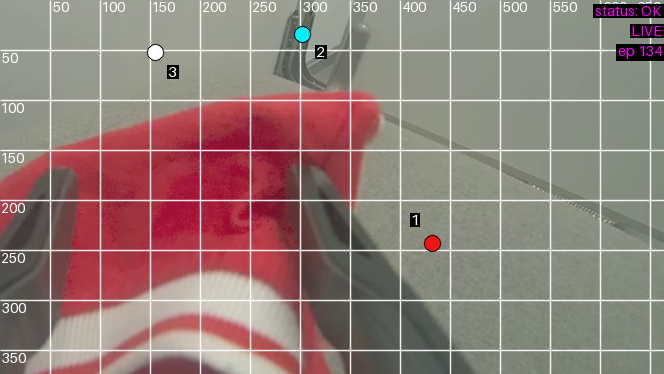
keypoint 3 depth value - 81.2 centimeters.
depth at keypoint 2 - 111.7 centimeters.
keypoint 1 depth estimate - 37.8 centimeters.
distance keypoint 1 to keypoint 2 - 82.1 centimeters.
